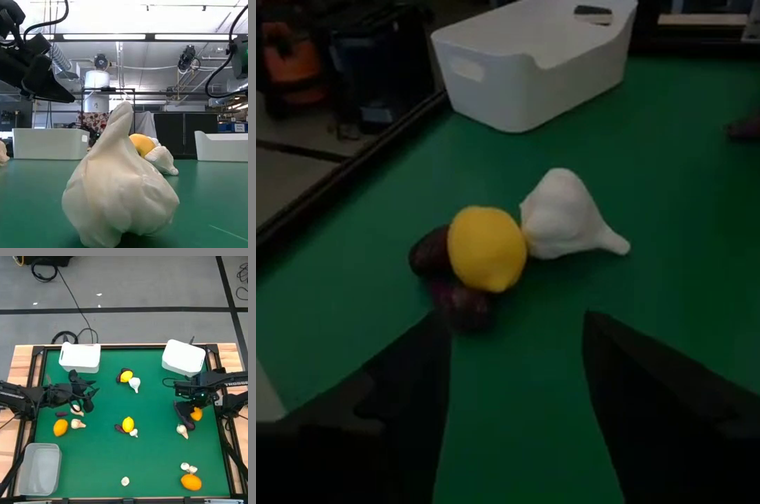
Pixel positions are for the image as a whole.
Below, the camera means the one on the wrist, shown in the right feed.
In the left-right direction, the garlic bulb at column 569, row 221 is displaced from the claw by 4.5 cm right.
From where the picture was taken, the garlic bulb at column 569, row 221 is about 28.7 cm away.
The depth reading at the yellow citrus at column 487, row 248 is 27.6 cm.
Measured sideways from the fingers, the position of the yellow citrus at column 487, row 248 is 0.6 cm left.
